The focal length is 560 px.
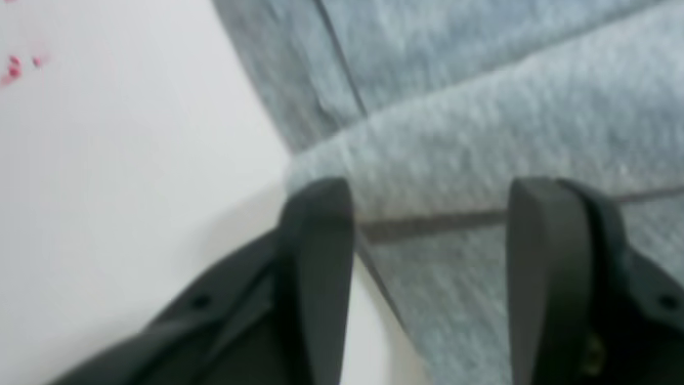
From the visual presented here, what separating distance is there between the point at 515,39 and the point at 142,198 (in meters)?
0.156

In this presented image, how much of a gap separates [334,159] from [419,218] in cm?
3.8

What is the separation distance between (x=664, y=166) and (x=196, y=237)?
173mm

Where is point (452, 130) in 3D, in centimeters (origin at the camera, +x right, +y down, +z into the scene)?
(3.8, -2.1, 18.9)

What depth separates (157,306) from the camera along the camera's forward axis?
237mm

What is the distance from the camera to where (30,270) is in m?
0.260

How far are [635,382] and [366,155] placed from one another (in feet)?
0.446

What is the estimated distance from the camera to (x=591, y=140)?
17.1cm

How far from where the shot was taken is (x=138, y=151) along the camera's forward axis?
0.241 m

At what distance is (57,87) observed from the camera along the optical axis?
0.255m

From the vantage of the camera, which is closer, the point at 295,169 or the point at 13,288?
the point at 295,169

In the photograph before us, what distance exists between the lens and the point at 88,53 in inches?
9.83

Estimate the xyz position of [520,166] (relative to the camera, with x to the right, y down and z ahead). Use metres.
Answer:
(0.060, -0.009, 0.181)

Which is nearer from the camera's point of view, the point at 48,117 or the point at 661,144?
the point at 661,144

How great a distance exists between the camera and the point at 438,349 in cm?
19.3

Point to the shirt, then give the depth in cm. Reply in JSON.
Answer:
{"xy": [648, 80], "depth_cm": 16.4}

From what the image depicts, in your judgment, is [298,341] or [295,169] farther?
[295,169]

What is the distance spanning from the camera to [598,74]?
17.1cm
